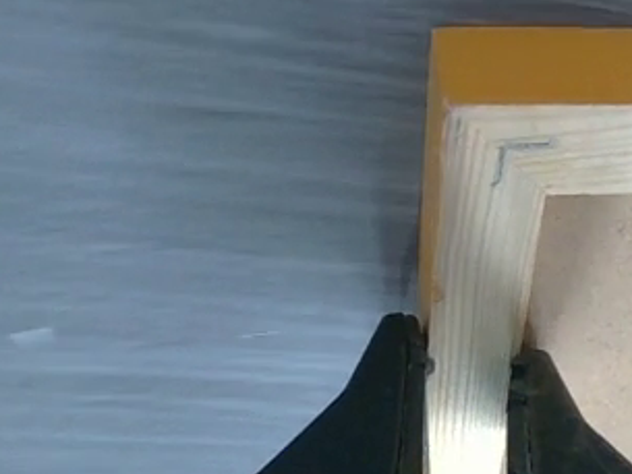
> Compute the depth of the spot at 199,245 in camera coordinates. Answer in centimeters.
14.7
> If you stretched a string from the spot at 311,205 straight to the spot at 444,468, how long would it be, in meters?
0.047
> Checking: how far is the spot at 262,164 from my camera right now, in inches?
5.4
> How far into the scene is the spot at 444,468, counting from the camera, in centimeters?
14.3
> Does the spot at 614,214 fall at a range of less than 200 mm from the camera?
Yes.
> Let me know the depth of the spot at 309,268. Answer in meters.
0.150
